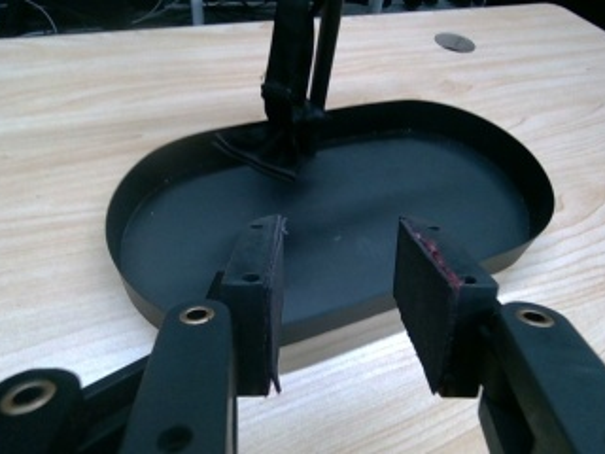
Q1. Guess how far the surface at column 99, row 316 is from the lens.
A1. Roughly 221 millimetres.

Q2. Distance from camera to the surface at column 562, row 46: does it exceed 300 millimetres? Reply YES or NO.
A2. YES.

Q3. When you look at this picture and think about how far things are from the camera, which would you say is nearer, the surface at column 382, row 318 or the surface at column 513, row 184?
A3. The surface at column 382, row 318.

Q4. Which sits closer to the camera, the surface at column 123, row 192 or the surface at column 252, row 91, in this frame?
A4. The surface at column 123, row 192.

